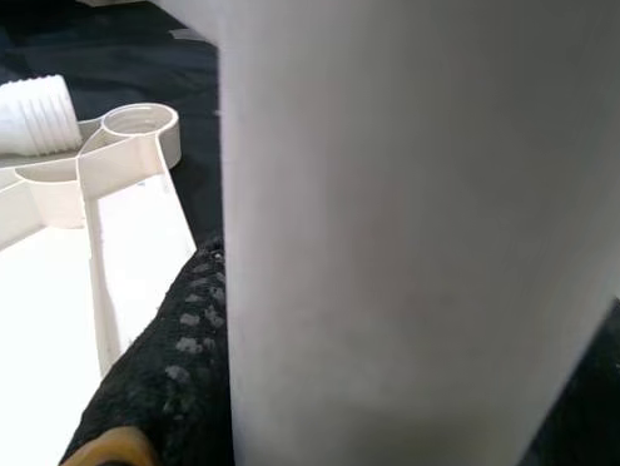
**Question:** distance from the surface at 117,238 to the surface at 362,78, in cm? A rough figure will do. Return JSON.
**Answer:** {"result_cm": 28}

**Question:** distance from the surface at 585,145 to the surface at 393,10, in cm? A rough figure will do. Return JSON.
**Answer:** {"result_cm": 2}

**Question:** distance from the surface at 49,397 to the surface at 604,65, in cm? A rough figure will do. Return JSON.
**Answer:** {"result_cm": 22}

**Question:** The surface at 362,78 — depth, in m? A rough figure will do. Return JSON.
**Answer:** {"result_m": 0.04}

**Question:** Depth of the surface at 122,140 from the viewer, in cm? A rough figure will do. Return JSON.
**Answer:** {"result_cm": 35}

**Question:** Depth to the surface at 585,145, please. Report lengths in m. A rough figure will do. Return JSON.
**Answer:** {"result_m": 0.04}

